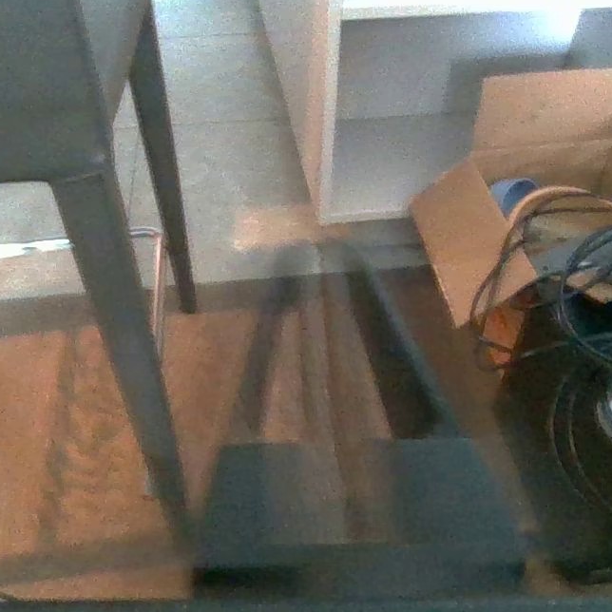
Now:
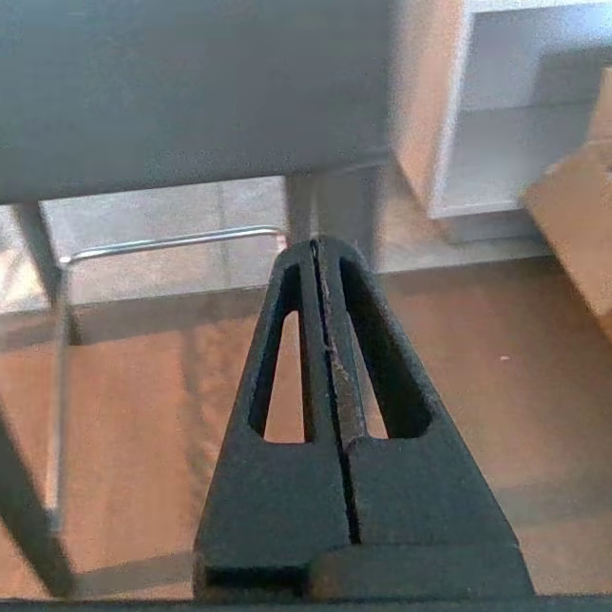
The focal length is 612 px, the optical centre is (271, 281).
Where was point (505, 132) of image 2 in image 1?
[409, 139]
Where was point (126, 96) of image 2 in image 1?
out of view
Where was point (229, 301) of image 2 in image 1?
hidden
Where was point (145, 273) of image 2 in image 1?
[41, 271]
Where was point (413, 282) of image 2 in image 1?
[304, 288]
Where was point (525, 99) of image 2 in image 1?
[436, 106]
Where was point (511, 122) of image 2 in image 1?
[418, 129]
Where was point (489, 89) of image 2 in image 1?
[396, 96]
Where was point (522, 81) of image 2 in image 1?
[431, 88]
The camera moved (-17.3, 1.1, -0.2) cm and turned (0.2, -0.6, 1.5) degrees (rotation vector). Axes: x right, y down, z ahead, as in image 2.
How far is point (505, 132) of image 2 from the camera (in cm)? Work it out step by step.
Match in image 1: (409, 139)
Lens distortion: small
Without the rotation = (409, 139) rotated by (-0.2, 0.6, -1.5) degrees = (412, 137)
Disparity in x = 412 - 505 = -93 px
Pixels from centre = 412 - 271 = 141 px
Depth = (focal length × move right - pixels from centre × move ahead) / disparity = (612 × (-17.3) - 141 × (-0.2)) / (-93) = (-10587.6 - (-28.2)) / (-93) = -10559.4 / (-93) = 113.5 cm
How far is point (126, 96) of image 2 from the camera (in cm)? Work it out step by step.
Match in image 1: out of view, so can't triangulate
Estimated depth ≈ 33.1 cm
